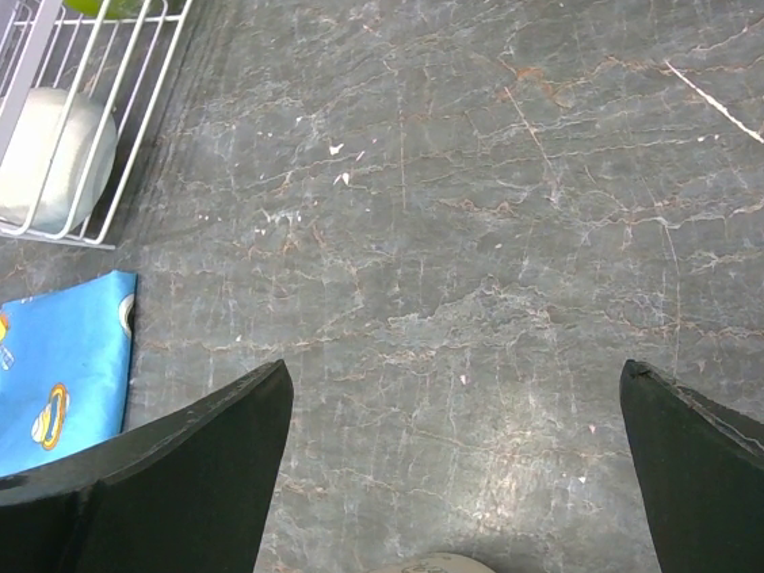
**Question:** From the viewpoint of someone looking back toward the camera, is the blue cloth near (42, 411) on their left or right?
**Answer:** right

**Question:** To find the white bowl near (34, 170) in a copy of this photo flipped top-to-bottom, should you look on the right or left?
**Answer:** left

